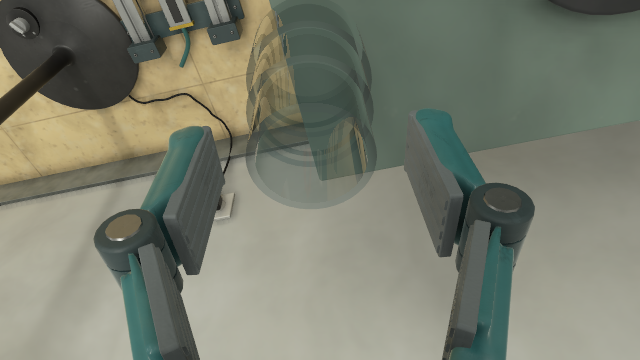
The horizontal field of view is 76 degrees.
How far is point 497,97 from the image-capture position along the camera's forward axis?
23.0cm

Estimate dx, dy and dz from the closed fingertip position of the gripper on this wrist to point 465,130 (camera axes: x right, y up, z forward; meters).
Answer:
(0.089, 0.024, 0.107)

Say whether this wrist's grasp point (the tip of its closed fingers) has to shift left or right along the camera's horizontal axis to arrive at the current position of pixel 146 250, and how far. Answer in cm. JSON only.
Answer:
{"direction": "left", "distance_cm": 3.8}

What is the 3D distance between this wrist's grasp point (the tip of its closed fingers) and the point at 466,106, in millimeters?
135

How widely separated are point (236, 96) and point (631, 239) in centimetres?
92.9

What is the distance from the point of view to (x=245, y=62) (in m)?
1.06

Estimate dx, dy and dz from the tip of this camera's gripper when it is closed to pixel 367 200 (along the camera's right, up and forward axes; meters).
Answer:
(0.106, -0.050, 0.752)

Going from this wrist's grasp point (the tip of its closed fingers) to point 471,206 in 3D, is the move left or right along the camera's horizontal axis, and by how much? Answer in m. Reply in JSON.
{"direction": "right", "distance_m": 0.039}

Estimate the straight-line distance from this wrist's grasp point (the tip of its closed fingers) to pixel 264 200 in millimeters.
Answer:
839

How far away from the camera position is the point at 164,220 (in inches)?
4.08

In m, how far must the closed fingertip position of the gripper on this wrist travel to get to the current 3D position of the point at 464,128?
0.14

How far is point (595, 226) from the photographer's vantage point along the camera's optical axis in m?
0.71

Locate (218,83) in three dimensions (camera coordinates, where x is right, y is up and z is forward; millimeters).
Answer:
(-272, 259, 1096)

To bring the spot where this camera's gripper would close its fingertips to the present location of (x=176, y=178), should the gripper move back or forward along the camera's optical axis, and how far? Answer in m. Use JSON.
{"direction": "back", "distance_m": 0.023}

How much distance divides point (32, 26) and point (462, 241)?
3.818 ft

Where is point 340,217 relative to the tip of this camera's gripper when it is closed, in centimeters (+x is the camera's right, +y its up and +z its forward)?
(4.6, -8.5, 73.0)

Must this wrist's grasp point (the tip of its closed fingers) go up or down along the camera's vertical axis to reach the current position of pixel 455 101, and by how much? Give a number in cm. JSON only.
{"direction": "up", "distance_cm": 3.9}

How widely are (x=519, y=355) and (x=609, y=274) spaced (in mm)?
209

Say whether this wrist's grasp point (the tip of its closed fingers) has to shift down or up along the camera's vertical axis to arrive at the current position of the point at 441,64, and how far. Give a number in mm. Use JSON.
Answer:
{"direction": "up", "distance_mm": 56}

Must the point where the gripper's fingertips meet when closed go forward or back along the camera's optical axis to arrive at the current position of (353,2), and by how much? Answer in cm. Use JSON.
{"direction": "forward", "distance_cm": 5.9}
